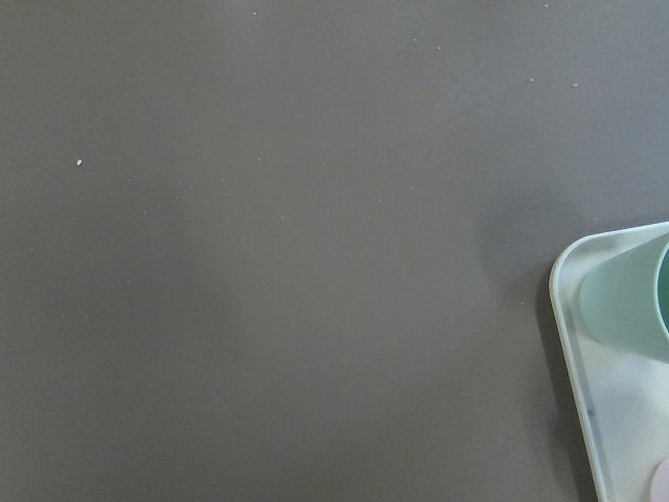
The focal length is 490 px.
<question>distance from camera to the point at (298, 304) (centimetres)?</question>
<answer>29.8 centimetres</answer>
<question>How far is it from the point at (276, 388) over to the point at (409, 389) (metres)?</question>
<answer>0.080 metres</answer>
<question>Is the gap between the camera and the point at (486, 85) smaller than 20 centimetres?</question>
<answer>no</answer>
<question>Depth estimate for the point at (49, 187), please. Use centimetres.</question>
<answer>29.8 centimetres</answer>
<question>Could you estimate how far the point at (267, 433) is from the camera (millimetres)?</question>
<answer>286 millimetres</answer>
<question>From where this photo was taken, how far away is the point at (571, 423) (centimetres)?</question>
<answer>29.9 centimetres</answer>
